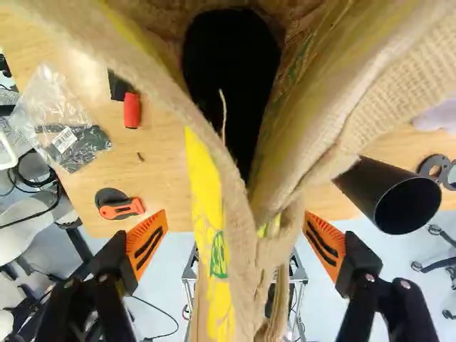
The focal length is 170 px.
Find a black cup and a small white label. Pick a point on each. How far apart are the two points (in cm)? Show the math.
Black cup: pixel (397, 199), depth: about 25.7 cm
Small white label: pixel (65, 139), depth: about 34.4 cm
Gap in the image plane: about 60.4 cm
Depth gap = 34.4 - 25.7 = 8.7 cm
Distance = sqrt(gap in the image plane^2 + depth gap^2) = sqrt(60.4^2 + 8.7^2) = 61.0 cm
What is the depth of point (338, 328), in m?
1.700
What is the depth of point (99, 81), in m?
0.315
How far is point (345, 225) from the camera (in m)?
1.232
